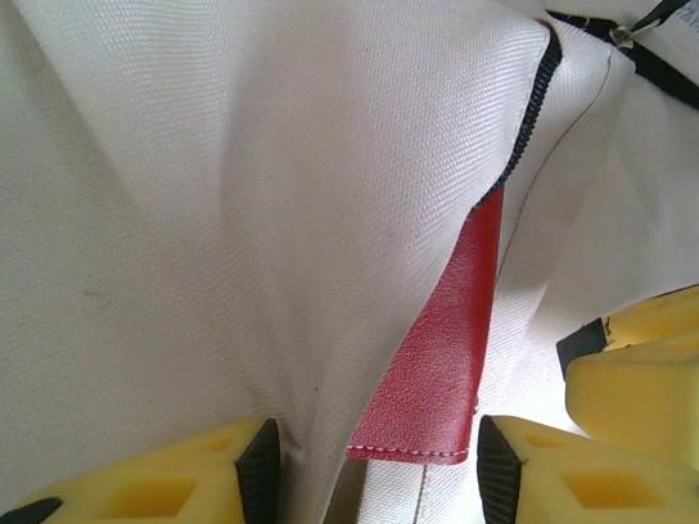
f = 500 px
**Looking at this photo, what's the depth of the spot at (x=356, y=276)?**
Approximately 9.6 cm.

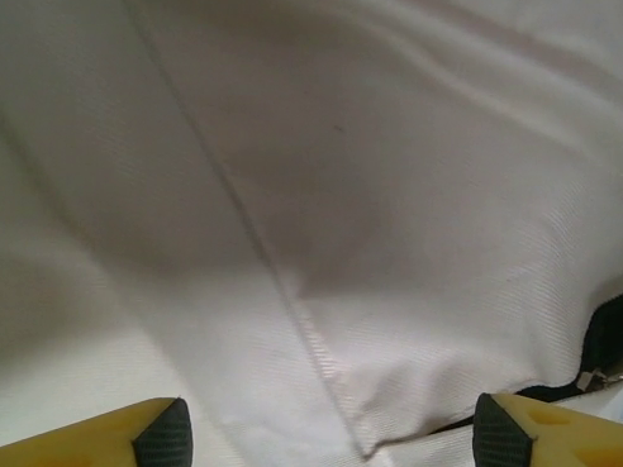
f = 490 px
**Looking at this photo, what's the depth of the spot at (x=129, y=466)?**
Approximately 6.9 cm.

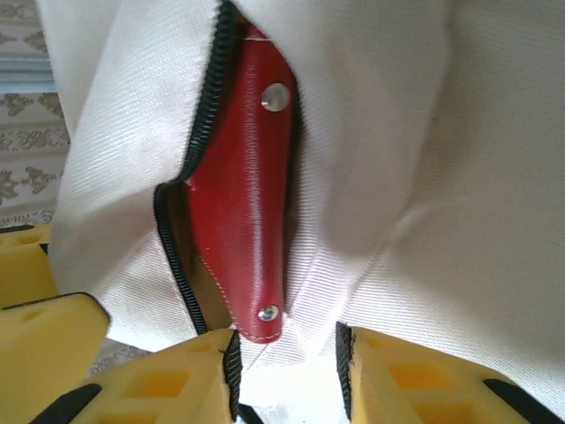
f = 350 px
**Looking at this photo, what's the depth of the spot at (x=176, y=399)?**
Approximately 5.9 cm.

